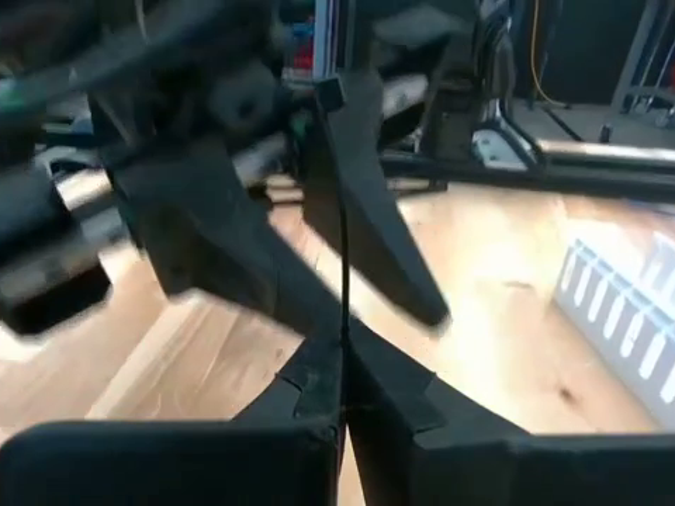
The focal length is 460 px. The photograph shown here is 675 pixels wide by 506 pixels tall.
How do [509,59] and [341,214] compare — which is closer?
[341,214]

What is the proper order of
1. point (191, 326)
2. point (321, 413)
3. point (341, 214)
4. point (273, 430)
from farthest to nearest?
point (191, 326)
point (341, 214)
point (321, 413)
point (273, 430)

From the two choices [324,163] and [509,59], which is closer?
[324,163]

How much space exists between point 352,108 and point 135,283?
198 millimetres

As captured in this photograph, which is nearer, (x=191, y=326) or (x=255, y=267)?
(x=255, y=267)

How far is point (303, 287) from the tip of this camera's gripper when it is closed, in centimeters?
2.0

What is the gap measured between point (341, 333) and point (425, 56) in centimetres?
13.3

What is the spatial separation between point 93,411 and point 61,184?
29.1 cm

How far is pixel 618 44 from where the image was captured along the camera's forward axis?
3423mm

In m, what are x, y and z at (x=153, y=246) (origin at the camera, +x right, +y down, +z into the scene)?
(-0.056, -0.002, 0.133)

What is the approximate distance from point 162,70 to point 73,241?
58 millimetres

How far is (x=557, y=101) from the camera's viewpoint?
373.8 centimetres

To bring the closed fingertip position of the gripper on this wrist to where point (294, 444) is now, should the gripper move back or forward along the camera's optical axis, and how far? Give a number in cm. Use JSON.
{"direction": "back", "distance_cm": 7.5}

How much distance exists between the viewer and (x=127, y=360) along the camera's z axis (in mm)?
223

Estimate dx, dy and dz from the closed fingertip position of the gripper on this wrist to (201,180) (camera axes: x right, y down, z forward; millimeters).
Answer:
(-38, -40, 15)

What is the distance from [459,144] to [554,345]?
242mm

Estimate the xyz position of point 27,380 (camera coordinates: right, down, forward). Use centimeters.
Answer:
(-15.0, 6.2, 20.6)

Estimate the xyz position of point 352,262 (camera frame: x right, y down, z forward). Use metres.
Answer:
(0.005, 0.003, 0.159)

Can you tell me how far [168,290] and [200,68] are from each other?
0.240 ft

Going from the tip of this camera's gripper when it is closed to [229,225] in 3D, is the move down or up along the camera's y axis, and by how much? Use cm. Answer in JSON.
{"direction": "up", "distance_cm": 2.7}

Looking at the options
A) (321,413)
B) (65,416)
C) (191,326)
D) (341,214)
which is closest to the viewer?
(321,413)

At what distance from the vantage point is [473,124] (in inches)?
17.37

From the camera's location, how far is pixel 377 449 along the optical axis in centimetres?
7.5

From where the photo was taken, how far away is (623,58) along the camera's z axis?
3462 mm

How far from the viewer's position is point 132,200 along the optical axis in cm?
11.8

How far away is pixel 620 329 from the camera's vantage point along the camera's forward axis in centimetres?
24.0

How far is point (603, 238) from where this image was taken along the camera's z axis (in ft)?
1.24
